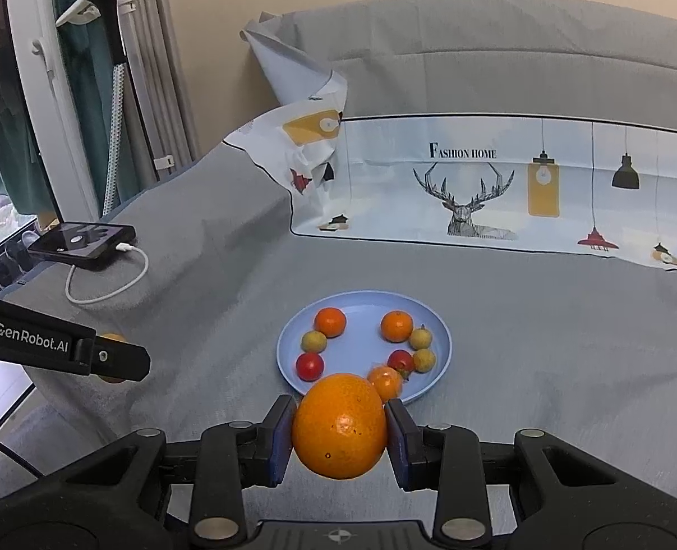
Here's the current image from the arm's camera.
Pixel [118, 7] sits 68.3 centimeters from the camera.
Seen from the camera, of pixel [581, 366] and pixel [461, 486] the further one is pixel [581, 366].
Of pixel [326, 51] and pixel [365, 328], the camera is farther from pixel [326, 51].
Pixel [608, 91] lies at roughly 59.6 centimeters from the camera.
Pixel [611, 173] is at a depth of 64.1 centimeters.
Pixel [608, 91] lies at a distance from pixel [581, 366] of about 52.2 centimeters.
